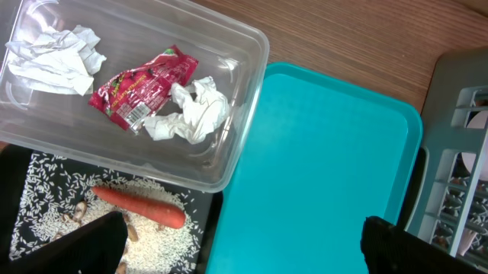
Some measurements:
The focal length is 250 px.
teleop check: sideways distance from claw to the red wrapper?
146 mm left
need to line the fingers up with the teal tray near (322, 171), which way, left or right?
Right
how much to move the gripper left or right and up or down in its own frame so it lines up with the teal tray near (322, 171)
127 mm right; 154 mm down
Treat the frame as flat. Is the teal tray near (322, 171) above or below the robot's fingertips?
Above
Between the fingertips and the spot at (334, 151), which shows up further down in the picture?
The fingertips
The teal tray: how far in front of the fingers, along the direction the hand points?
265 mm
